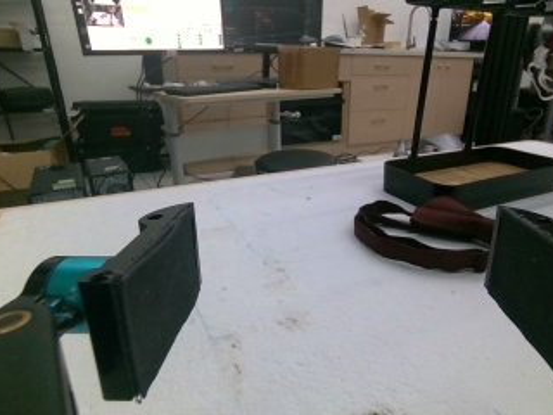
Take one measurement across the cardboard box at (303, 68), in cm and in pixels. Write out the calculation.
Physical size ~ 26.4 cm
Endpoints: (279, 68), (337, 68)
Apparent size = 337 - 279 = 58 px
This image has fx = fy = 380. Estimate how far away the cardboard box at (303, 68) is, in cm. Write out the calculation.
Distance from the camera = focal length * physical size / apparent size = 380 * 26.4 / 58 = 173.0 cm
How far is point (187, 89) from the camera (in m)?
1.471
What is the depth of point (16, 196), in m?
1.882
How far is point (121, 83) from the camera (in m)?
2.698
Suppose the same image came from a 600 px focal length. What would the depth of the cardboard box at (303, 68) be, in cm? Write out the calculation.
Distance from the camera = focal length * physical size / apparent size = 600 * 26.4 / 58 = 273.1 cm
